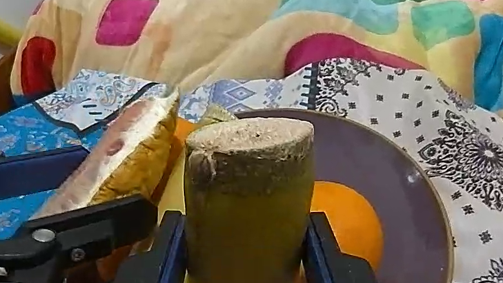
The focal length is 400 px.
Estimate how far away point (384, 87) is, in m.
0.325
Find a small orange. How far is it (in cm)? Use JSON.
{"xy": [354, 223], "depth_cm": 14.8}
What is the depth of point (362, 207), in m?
0.155
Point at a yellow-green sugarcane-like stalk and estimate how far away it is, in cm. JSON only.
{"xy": [246, 170], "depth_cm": 8.9}
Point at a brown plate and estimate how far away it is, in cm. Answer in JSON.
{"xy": [354, 156], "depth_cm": 22.5}
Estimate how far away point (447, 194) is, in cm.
20.5
